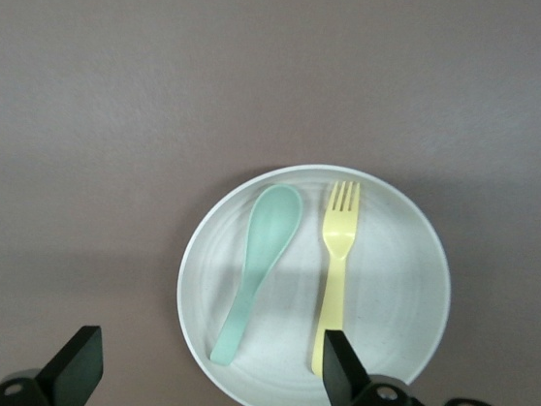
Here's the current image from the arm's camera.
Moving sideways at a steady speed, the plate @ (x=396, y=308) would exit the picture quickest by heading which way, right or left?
right
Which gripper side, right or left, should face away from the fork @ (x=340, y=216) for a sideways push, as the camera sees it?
left
